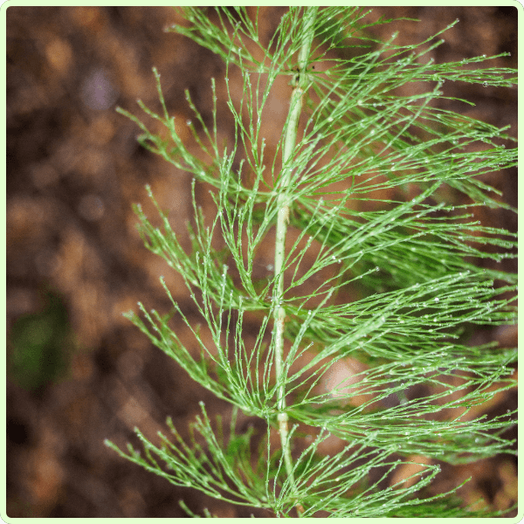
the pale green stem segment located at 284,227 estimated length - 0.12 meters.
camera range to the pale green stem segment located at 284,227 - 0.14 meters.
